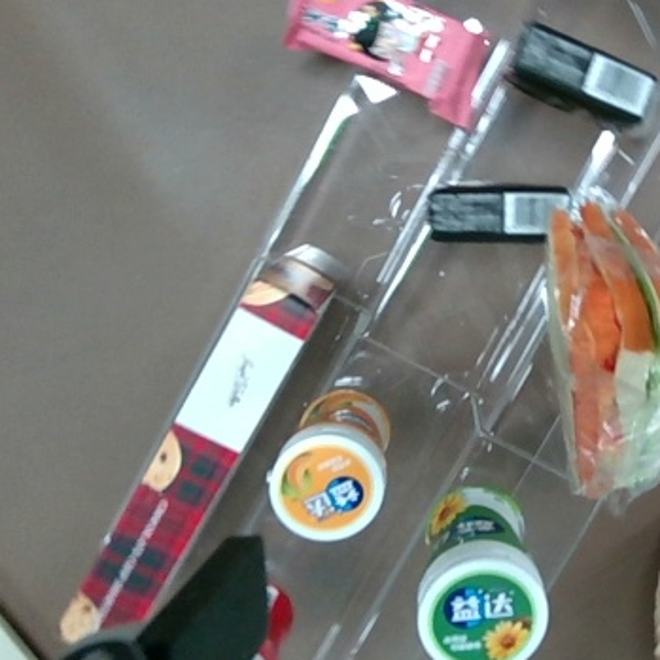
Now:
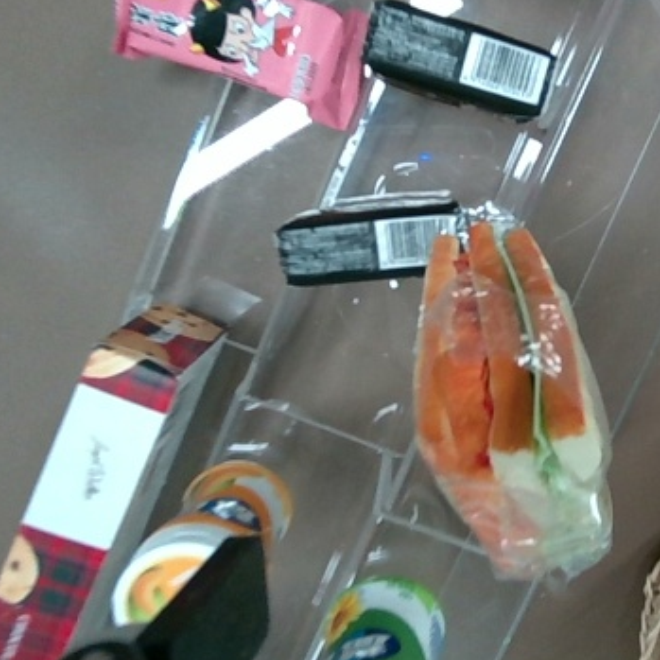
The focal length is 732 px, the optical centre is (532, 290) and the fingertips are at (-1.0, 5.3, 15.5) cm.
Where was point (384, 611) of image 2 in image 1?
[485, 507]
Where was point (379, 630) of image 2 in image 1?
[484, 518]
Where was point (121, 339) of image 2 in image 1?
[271, 276]
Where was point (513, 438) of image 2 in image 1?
[640, 343]
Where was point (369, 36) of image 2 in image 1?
[520, 49]
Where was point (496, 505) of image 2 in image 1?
[604, 408]
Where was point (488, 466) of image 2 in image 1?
[613, 369]
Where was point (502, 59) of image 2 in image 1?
[617, 77]
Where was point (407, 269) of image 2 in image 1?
[526, 235]
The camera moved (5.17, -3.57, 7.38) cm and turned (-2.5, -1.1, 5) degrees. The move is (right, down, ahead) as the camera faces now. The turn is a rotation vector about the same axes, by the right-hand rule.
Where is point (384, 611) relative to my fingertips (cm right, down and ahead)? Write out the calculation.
In image 1: (485, 507)
Lens distortion: small
With the camera's turn undone = (485, 507) rotated by (2.5, 1.1, -5) degrees = (517, 475)
Shift in y = 475 - 611 = -136 px
Pixels from centre = 475 - 290 = 185 px
Depth = (focal length × move down - pixels from centre × move ahead) / shift = (732 × (-3.57) - 185 × 7.38) / (-136) = (-2613.24 - 1365.3) / (-136) = -3978.54 / (-136) = 29.3 cm
Right of the camera ≈ -5.9 cm
Down from the camera ≈ 13.0 cm
From the fingertips = (right, down, depth) - fingertips = (-5.9, 13.0, 29.3) - (-1.0, 5.3, 15.5) = (-4.9, 7.7, 13.8) cm
Between the fingers? no
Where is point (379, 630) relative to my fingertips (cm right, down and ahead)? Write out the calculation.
In image 1: (484, 518)
Lens distortion: small
With the camera's turn undone = (484, 518) rotated by (2.5, 1.1, -5) degrees = (517, 486)
Shift in y = 486 - 630 = -144 px
Pixels from centre = 486 - 290 = 196 px
Depth = (focal length × move down - pixels from centre × move ahead) / shift = (732 × (-3.57) - 196 × 7.38) / (-144) = (-2613.24 - 1446.48) / (-144) = -4059.72 / (-144) = 28.2 cm
Right of the camera ≈ -5.9 cm
Down from the camera ≈ 13.3 cm
From the fingertips = (right, down, depth) - fingertips = (-5.9, 13.3, 28.2) - (-1.0, 5.3, 15.5) = (-4.9, 8.0, 12.7) cm
Between the fingers? no
